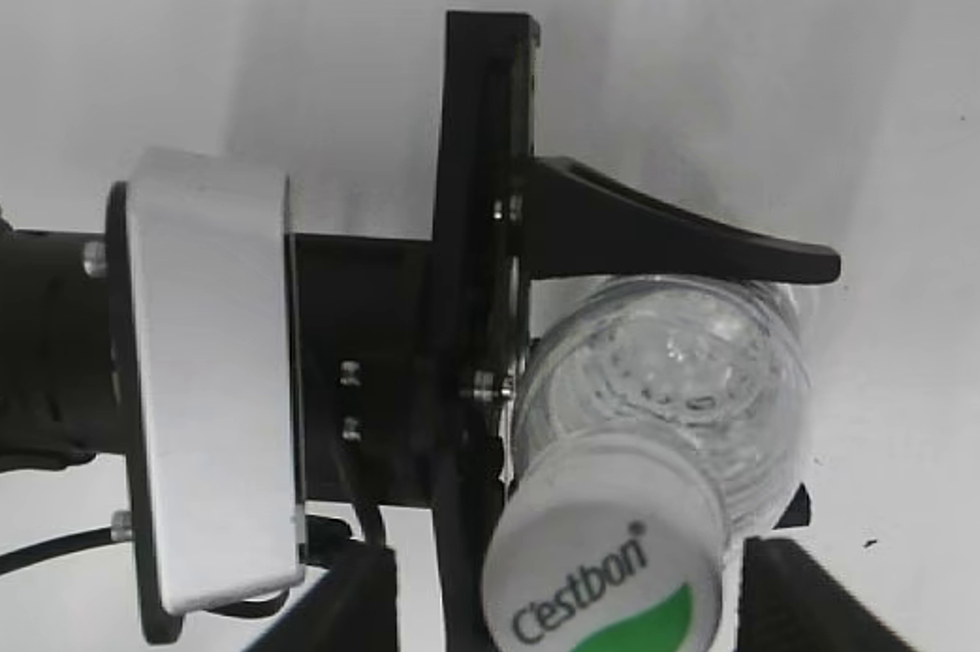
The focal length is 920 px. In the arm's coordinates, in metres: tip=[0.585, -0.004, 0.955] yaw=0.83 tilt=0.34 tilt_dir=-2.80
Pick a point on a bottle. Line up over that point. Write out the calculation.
Bottle: at (679, 386)
Spot straight below the gripper: (571, 609)
Gap right in the image ≈ 0.003 m
Gap up in the image ≈ 0.015 m
Image right, in the arm's axes = (cos(yaw), sin(yaw)) = (cos(0.83), sin(0.83)) = (0.675, 0.738)
Image up, in the arm's axes = (-sin(yaw), cos(yaw)) = (-0.738, 0.675)
Move = gap right × image right + gap up × image up = 0.003 × (0.675, 0.738) + 0.015 × (-0.738, 0.675) = (-0.009, 0.012) m
Goal = tip + move = (0.585, -0.004) + (-0.009, 0.012) = (0.576, 0.008) m
Distance to move = √((-0.009)² + 0.012²) = 0.015 m
Lined up to begin with (within 0.02 m)? 0.015 < 0.02, so yes
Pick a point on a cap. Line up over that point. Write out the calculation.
Cap: at (604, 589)
Spot straight below the gripper: (571, 609)
Gap right in the image ≈ 0.005 m
Gap up in the image ≈ 0.005 m
Image right, in the arm's axes = (cos(yaw), sin(yaw)) = (cos(0.83), sin(0.83)) = (0.675, 0.738)
Image up, in the arm's axes = (-sin(yaw), cos(yaw)) = (-0.738, 0.675)
Move = gap right × image right + gap up × image up = 0.005 × (0.675, 0.738) + 0.005 × (-0.738, 0.675) = (0.000, 0.007) m
Goal = tip + move = (0.585, -0.004) + (0.000, 0.007) = (0.585, 0.003) m
Distance to move = √(0.000² + 0.007²) = 0.007 m
Lined up to begin with (within 0.02 m)? 0.007 < 0.02, so yes
